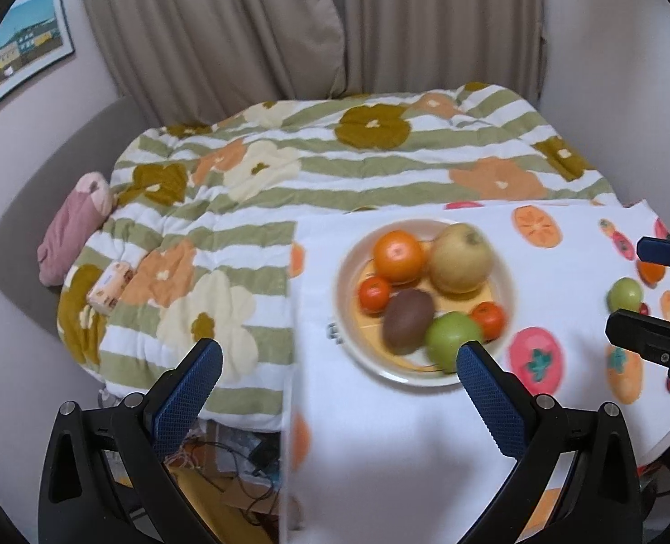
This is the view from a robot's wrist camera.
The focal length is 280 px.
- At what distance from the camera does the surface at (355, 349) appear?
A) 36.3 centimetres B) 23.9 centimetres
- B
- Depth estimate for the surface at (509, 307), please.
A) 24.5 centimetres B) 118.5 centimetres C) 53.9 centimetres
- A
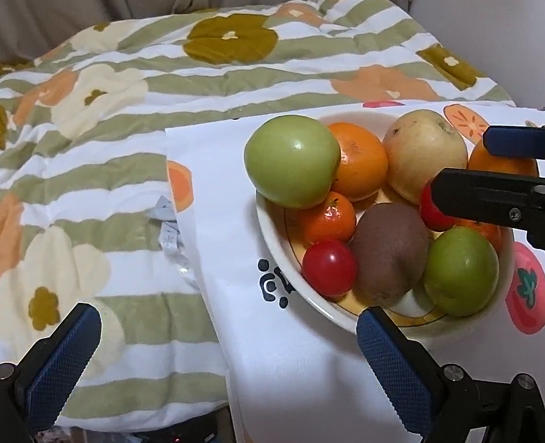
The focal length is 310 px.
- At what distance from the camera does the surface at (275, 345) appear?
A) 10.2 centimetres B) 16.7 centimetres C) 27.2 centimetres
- B
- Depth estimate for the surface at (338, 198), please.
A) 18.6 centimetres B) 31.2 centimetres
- A
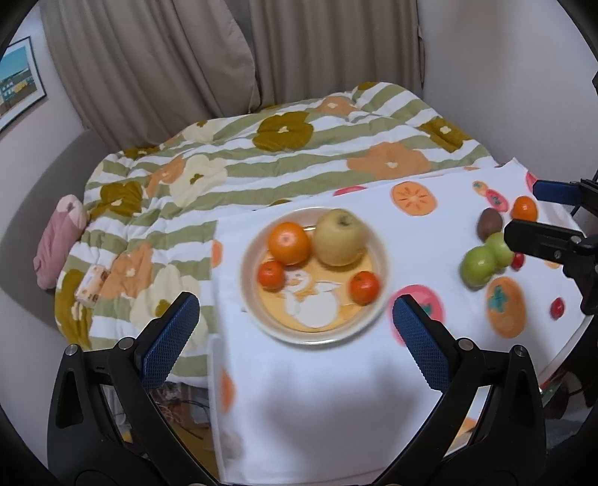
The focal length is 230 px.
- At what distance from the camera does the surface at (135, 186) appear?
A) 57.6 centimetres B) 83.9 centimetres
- B
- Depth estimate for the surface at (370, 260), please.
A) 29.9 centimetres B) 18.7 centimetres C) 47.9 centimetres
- A
